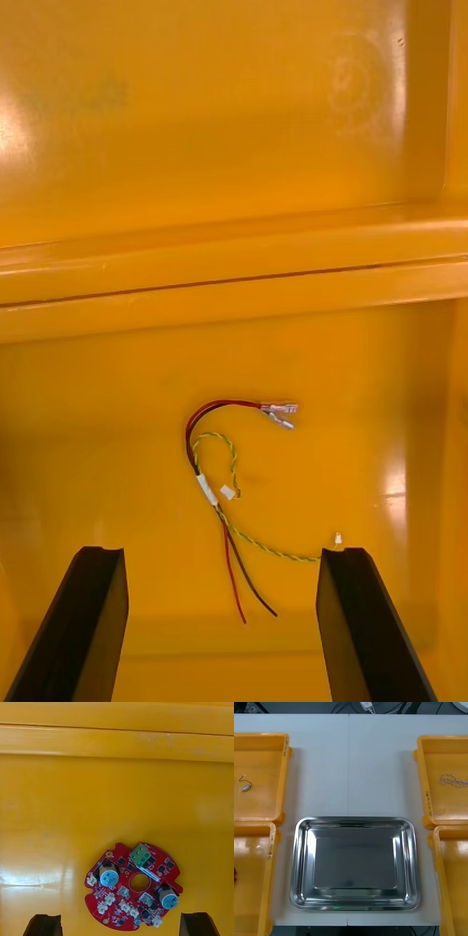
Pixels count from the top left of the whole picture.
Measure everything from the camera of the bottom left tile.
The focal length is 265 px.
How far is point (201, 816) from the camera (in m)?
0.236
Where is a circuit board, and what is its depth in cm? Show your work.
Location: (133, 886)
Opposite edges: (87, 887), (181, 887)
Apparent size = 181 − 87 = 94 px
Physical size ≈ 9.1 cm
Depth = focal length × physical size / apparent size = 265 × 9.1 / 94 = 25.7 cm
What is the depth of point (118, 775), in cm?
21.7
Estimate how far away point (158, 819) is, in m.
0.234
